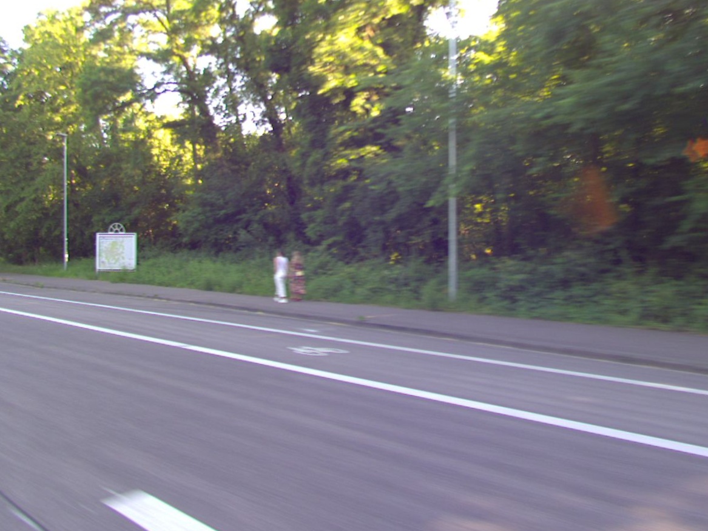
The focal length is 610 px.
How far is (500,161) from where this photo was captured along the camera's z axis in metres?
14.8

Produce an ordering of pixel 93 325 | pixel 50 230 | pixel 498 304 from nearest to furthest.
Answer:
pixel 93 325, pixel 498 304, pixel 50 230

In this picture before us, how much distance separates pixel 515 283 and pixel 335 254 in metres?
11.1

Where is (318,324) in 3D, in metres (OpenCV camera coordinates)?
(-0.83, 1.34, 14.20)

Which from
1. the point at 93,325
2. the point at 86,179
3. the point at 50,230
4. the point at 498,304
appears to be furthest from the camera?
the point at 86,179

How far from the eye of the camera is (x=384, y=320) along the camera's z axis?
13972 millimetres

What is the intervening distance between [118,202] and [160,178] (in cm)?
437

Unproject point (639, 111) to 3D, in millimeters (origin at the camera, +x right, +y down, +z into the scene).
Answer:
(5383, -2818, 11430)

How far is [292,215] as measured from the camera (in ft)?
106

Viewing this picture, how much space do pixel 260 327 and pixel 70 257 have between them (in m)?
37.0

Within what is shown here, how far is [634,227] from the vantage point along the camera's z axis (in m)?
14.4

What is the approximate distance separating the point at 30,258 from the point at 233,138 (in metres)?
21.0

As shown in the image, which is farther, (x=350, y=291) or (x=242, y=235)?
(x=242, y=235)

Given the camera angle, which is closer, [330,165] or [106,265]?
[330,165]

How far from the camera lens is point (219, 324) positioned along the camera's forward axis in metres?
13.8

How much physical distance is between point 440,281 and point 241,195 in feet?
53.5

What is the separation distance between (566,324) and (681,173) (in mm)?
3804

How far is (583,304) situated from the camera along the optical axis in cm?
1389

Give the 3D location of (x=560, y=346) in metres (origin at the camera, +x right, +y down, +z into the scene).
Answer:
(3.43, 1.31, 10.24)

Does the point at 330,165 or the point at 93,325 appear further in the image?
the point at 330,165

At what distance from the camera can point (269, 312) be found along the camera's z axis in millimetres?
16394

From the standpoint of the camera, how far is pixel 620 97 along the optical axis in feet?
37.6

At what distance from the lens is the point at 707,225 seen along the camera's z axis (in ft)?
40.3
